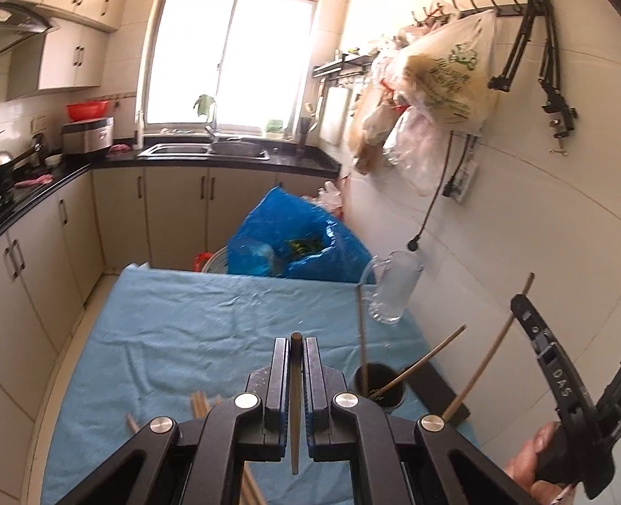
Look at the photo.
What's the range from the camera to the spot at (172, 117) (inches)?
66.8 in
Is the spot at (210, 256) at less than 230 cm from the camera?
Yes
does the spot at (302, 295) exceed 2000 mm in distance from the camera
No
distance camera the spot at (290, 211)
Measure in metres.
0.879 m
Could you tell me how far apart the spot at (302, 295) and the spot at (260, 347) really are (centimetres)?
18.6 cm
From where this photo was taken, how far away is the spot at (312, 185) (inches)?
60.3 in
